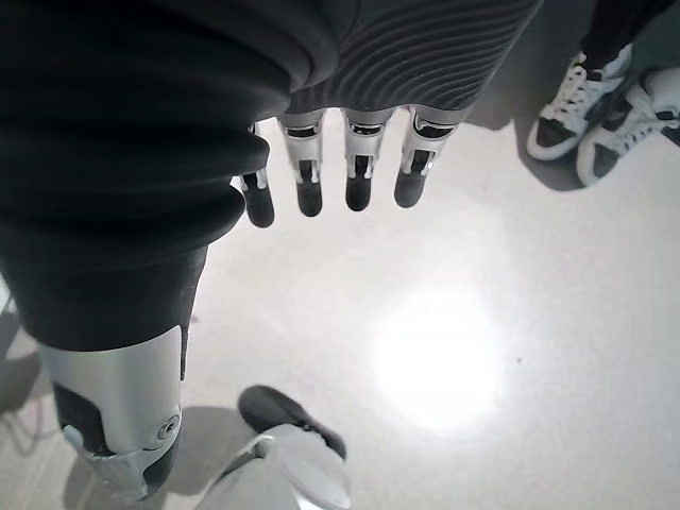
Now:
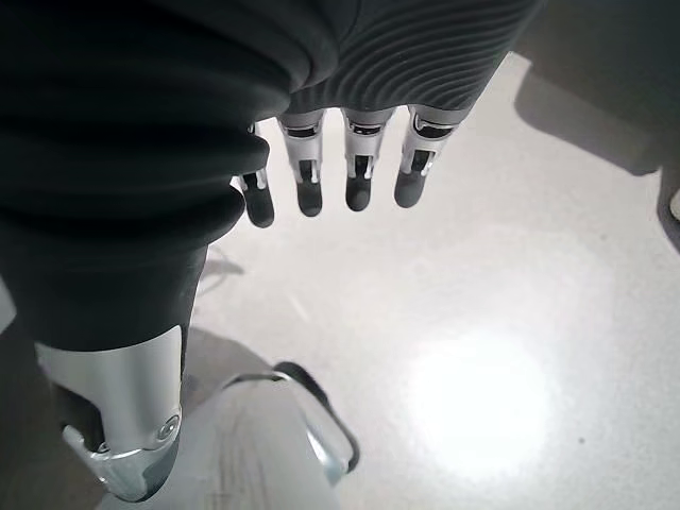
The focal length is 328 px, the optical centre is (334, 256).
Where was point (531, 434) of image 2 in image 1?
[481, 370]
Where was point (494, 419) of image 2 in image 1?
[449, 369]
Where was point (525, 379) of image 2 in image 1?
[463, 326]
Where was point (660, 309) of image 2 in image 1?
[545, 234]
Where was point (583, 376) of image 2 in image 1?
[505, 307]
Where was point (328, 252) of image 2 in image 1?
[261, 270]
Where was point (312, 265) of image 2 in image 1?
[250, 287]
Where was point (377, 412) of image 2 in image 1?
[351, 402]
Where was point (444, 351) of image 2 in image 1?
[392, 325]
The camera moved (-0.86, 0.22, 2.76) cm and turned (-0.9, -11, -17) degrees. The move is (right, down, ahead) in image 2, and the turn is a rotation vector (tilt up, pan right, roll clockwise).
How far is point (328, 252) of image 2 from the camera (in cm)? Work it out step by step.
Match in image 1: (261, 270)
Lens distortion: small
With the camera's turn undone = (261, 270) rotated by (0.9, 11, 17) degrees = (324, 252)
Shift in x = 324 - 328 = -4 px, too small to triangulate
Depth by eye ≈ 64.5 cm
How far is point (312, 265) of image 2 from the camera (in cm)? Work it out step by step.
Match in image 1: (250, 287)
Lens distortion: small
With the camera's turn undone = (250, 287) rotated by (0.9, 11, 17) degrees = (309, 265)
Shift in x = 309 - 312 = -3 px, too small to triangulate
Depth by eye ≈ 64.0 cm
